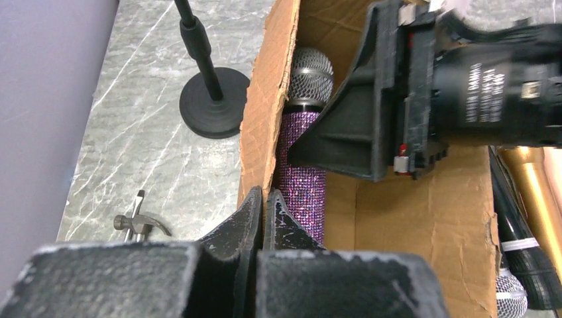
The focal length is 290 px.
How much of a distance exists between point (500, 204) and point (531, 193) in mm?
45

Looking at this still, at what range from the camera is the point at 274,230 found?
8.9 cm

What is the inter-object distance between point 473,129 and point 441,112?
18 millimetres

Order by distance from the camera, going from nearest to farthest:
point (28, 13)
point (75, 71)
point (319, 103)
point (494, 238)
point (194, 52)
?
point (494, 238)
point (319, 103)
point (194, 52)
point (28, 13)
point (75, 71)

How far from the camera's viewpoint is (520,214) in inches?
13.22

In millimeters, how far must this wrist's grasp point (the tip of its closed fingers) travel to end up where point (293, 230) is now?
61

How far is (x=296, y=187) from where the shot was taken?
8.82 inches

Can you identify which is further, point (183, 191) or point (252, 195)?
point (183, 191)

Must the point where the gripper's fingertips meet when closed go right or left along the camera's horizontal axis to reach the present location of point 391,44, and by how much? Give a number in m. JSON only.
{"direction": "right", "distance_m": 0.066}

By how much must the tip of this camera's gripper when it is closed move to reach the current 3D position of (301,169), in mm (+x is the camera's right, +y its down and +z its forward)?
(23, -11, 76)

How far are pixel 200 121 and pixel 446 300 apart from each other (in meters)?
0.329

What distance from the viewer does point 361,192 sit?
296 millimetres

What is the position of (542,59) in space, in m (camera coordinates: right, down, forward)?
(0.120, -0.046, 0.129)

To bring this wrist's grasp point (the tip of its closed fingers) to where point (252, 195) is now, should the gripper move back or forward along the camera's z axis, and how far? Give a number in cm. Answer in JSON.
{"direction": "back", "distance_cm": 2.4}

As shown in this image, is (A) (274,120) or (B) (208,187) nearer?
(A) (274,120)

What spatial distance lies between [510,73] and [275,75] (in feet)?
0.377

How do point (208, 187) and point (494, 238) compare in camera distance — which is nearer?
point (494, 238)

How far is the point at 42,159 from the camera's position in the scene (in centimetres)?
35.1

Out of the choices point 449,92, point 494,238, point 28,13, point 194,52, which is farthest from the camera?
point 28,13

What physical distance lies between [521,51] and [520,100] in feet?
0.079

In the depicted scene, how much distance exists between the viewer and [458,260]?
0.200 m

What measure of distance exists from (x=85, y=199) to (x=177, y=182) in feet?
0.388

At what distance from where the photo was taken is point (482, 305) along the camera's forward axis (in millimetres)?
180

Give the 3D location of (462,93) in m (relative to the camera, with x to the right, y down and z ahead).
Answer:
(0.094, -0.035, 0.146)

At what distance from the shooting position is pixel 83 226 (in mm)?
352

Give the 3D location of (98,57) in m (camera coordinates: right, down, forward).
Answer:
(-0.285, -0.162, 0.444)

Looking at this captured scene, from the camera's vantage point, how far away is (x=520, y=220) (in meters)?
0.330
